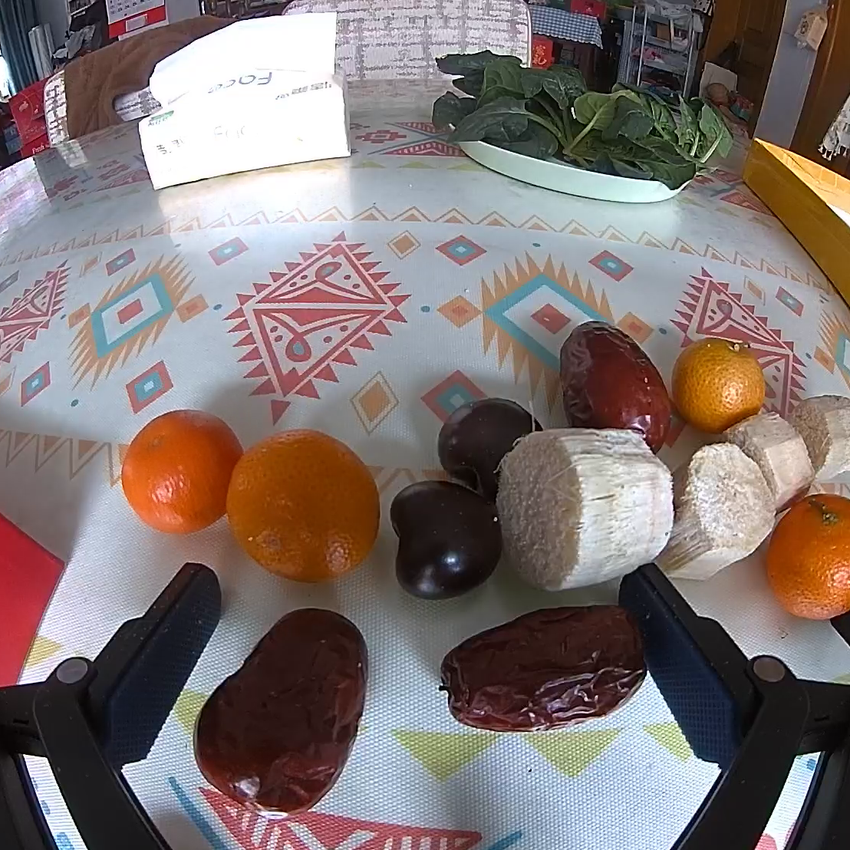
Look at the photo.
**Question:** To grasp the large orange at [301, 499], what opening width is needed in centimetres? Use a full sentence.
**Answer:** The breadth of the large orange at [301, 499] is about 3.4 centimeters.

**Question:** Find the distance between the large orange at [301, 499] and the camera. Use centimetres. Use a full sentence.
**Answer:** From where the picture was taken, the large orange at [301, 499] is about 9.3 centimeters away.

